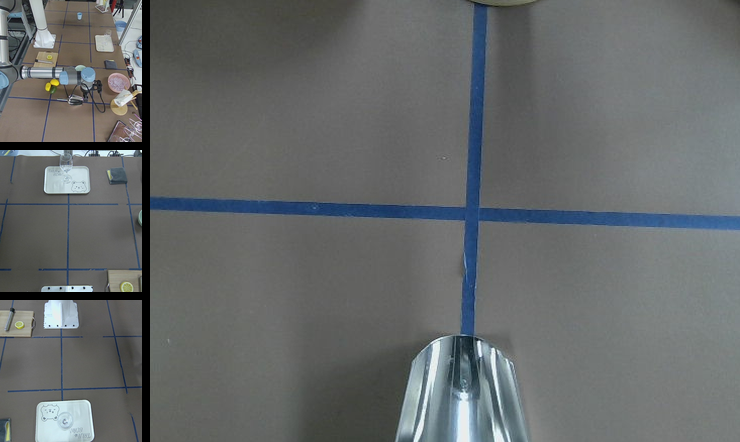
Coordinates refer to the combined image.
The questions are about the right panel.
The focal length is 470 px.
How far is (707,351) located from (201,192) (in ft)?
1.29

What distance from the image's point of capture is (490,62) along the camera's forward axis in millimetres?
351

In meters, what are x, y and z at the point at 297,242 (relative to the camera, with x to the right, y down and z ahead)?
(-0.112, 0.016, 0.353)

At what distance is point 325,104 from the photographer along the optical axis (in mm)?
356

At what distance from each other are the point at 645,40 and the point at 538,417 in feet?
0.95

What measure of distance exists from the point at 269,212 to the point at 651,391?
311mm

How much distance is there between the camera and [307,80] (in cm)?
35.7

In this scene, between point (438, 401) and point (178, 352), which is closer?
point (438, 401)

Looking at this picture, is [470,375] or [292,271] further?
[292,271]

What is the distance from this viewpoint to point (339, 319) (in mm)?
349

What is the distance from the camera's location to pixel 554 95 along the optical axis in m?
0.35

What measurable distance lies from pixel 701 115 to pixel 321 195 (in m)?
0.29

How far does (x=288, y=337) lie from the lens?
0.35m

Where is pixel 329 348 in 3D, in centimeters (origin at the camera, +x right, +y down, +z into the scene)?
(-8.6, 9.6, 34.9)

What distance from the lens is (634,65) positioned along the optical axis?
346 millimetres

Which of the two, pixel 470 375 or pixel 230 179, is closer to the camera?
pixel 470 375

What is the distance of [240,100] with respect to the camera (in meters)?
0.36

